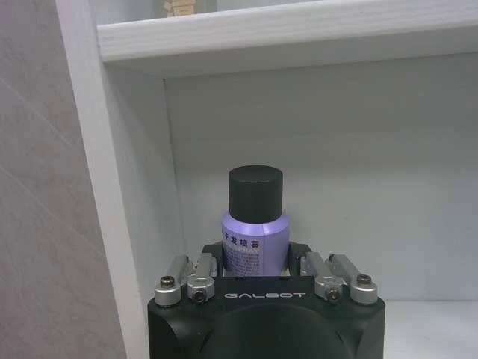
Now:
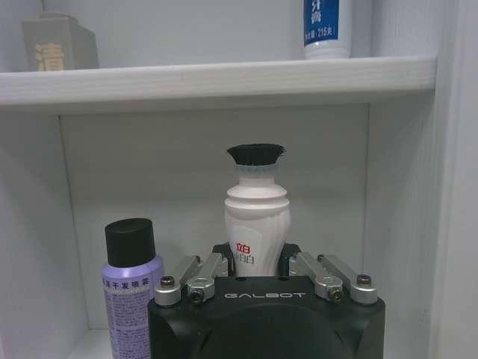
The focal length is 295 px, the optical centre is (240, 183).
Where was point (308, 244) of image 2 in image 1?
[426, 217]
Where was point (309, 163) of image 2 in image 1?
[433, 126]
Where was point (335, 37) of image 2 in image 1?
out of view
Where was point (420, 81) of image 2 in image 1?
out of view
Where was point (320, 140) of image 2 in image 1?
[448, 100]
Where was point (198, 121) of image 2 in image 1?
[306, 83]
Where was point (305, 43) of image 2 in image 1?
out of view
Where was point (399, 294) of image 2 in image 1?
out of view
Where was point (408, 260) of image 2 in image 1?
out of view
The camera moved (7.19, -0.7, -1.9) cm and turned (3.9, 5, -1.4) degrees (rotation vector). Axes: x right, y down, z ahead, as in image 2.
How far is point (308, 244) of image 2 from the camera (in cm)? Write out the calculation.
Match in image 1: (426, 217)
Lens distortion: small
Without the rotation = (426, 217) rotated by (-3.9, -5, 1.4) degrees = (392, 239)
Parallax in x = 392 - 308 = 84 px
Pixels from centre = 392 - 240 = 152 px
Depth = (focal length * move right - pixels from centre * move ahead) / parallax = (295 * 7.19 - 152 * (-1.9)) / 84 = (2121.05 - (-288.8)) / 84 = 2409.85 / 84 = 28.7 cm
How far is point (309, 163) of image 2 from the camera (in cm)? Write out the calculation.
Match in image 1: (433, 126)
Lens distortion: small
Without the rotation = (433, 126) rotated by (-3.9, -5, 1.4) degrees = (397, 153)
Parallax in x = 397 - 309 = 88 px
Pixels from centre = 397 - 240 = 157 px
Depth = (focal length * move right - pixels from centre * move ahead) / parallax = (295 * 7.19 - 157 * (-1.9)) / 88 = (2121.05 - (-298.3)) / 88 = 2419.35 / 88 = 27.5 cm
